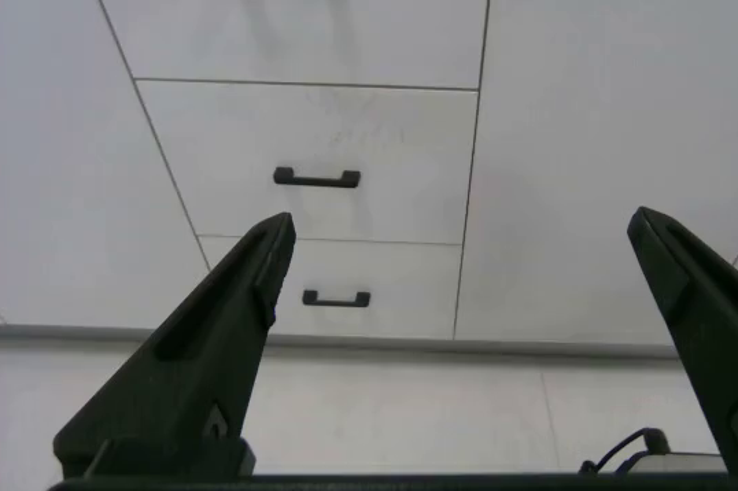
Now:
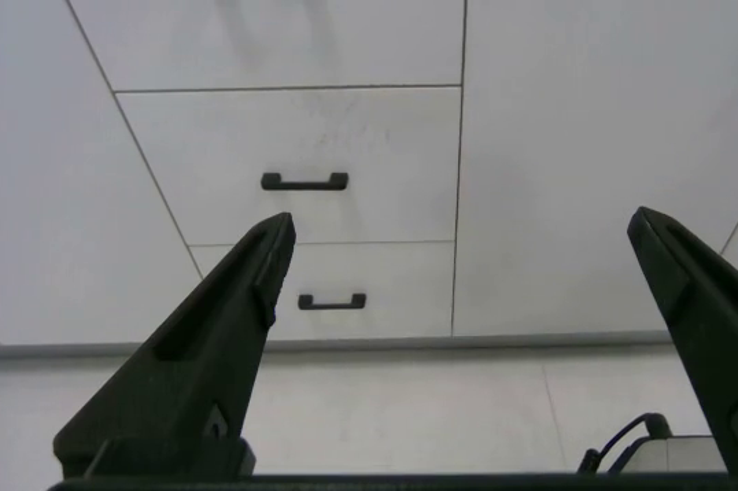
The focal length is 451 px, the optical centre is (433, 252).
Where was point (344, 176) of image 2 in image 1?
[357, 174]
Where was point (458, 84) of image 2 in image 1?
[475, 88]
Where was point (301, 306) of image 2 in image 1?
[305, 301]
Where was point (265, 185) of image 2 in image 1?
[277, 179]
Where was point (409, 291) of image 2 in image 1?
[414, 292]
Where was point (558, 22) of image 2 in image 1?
[579, 32]
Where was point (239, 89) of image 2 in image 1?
[257, 83]
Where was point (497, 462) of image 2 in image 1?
[492, 469]
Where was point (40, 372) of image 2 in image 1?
[44, 352]
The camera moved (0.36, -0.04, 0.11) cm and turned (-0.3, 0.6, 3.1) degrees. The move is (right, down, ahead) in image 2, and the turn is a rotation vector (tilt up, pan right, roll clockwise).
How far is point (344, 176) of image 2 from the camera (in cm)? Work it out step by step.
Match in image 1: (357, 174)
Lens distortion: small
With the camera's turn undone = (357, 174) rotated by (0.3, -0.6, -3.1) degrees = (348, 176)
Shift in x = 348 − 344 = 4 px, too small to triangulate
Estimated depth ≈ 54.5 cm
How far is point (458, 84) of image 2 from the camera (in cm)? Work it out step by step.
Match in image 1: (475, 88)
Lens distortion: small
With the camera's turn undone = (475, 88) rotated by (0.3, -0.6, -3.1) degrees = (461, 84)
Shift in x = 461 − 458 = 3 px, too small to triangulate
Estimated depth ≈ 48.0 cm
